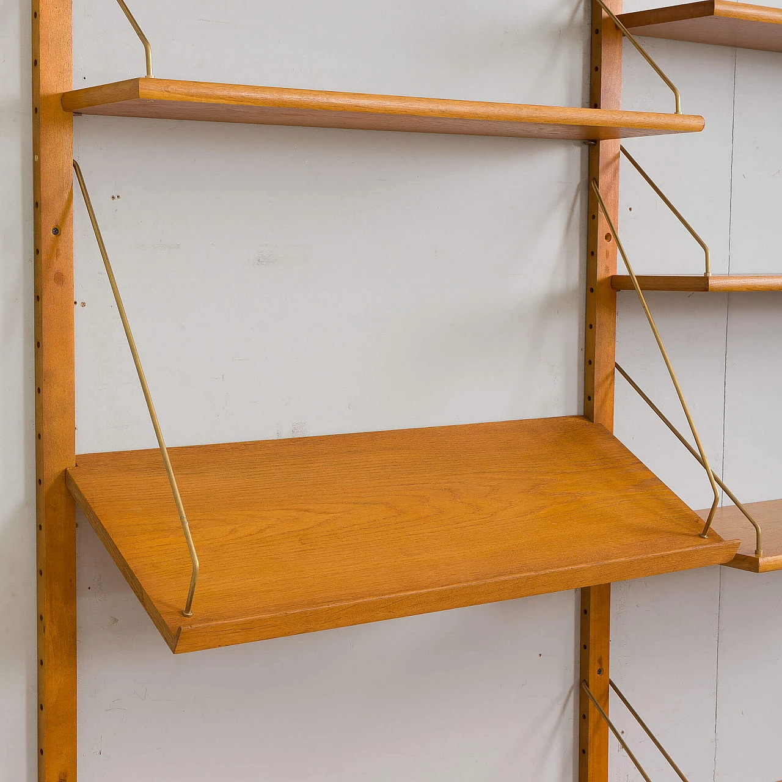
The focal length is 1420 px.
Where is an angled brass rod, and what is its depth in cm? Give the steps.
Pixel: (145, 388)
Opposite edges: (77, 164), (192, 614)
Apparent size = √((192 - 77)² + (614 - 164)²) = 464 px
True size ≈ 54.0 cm
Distance from the camera = focal length · true size / apparent size = 1420 · 54.0 / 464 = 165.3 cm
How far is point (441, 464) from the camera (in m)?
1.955
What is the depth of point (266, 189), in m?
1.900
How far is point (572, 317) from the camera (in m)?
2.165
